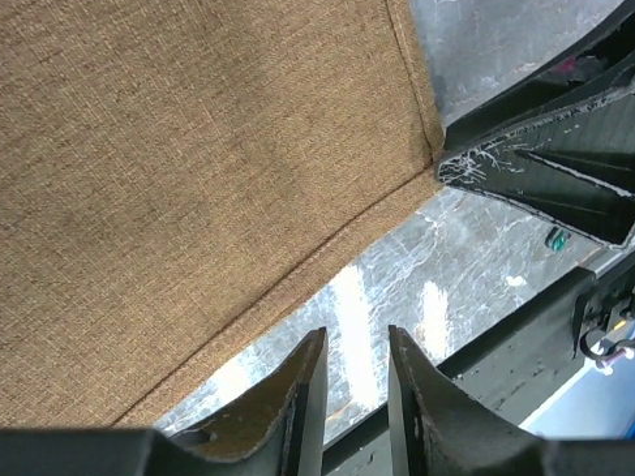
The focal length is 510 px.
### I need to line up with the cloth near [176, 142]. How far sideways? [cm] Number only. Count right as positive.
-5.6

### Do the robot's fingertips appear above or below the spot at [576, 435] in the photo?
above

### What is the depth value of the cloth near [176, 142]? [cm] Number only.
15.8

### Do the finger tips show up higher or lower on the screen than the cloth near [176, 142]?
lower

